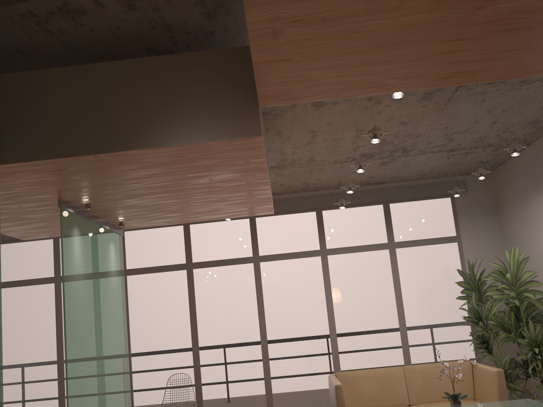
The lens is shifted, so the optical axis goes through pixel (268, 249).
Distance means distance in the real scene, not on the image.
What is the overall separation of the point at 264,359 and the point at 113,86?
4.89 m

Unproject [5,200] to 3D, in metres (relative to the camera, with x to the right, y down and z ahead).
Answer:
(-1.94, -0.36, 3.46)

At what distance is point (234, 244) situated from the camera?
7.11 metres

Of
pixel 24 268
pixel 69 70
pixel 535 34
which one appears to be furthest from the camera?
pixel 24 268

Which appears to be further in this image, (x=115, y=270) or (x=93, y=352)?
(x=115, y=270)

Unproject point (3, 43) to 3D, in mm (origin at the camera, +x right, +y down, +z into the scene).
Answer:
(-1627, -1266, 2879)

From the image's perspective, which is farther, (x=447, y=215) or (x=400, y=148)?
(x=447, y=215)

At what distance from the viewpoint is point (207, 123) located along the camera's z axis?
9.00 feet

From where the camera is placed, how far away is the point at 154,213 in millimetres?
4330

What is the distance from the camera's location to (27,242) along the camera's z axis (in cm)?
727

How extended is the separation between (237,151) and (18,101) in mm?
1340

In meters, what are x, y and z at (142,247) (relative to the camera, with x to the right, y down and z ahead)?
(-1.92, -0.02, 7.17)

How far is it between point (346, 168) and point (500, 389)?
315cm

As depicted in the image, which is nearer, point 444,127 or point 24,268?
point 444,127

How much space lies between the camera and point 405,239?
7.00 metres

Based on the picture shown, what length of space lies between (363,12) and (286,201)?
17.0 ft

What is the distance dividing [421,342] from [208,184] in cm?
458

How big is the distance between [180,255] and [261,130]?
4658 millimetres

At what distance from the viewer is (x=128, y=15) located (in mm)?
2733

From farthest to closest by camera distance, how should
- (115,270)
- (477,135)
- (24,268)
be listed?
(24,268), (477,135), (115,270)

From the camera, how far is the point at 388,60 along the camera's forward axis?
2.35 metres

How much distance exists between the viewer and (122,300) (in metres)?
4.68

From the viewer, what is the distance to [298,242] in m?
7.07
